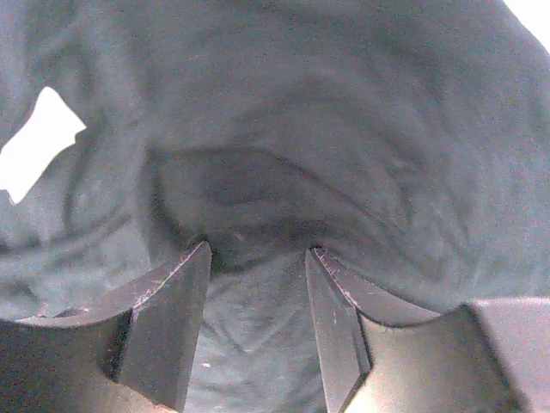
Of the surface at column 454, row 200 and the surface at column 534, row 68, the more distant from the viewpoint is the surface at column 454, row 200.
Along the camera's viewing axis, the surface at column 71, row 136 is 12.8 centimetres out.
From the lens, the surface at column 248, row 26 is about 11.4 centimetres away.
In the comparison between the surface at column 178, row 356 and the surface at column 274, row 164, the closer to the camera is the surface at column 178, row 356.
From the lens, the surface at column 463, row 126 is about 12.9 centimetres away.
The actual distance between the surface at column 71, row 136 and the surface at column 454, row 200 is close to 15.7 centimetres.
